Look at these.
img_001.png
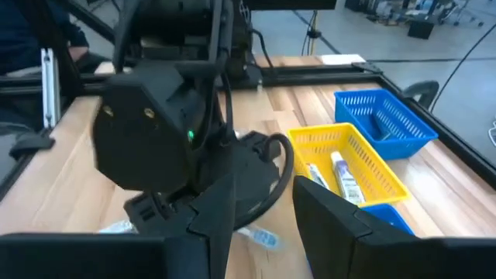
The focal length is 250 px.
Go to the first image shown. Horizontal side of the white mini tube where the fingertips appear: left
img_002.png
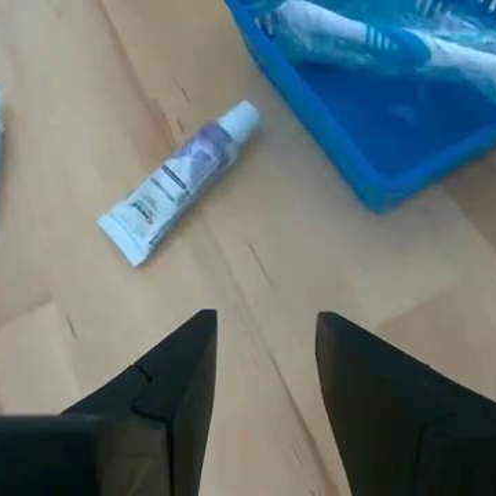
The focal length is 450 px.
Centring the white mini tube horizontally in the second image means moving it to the right.
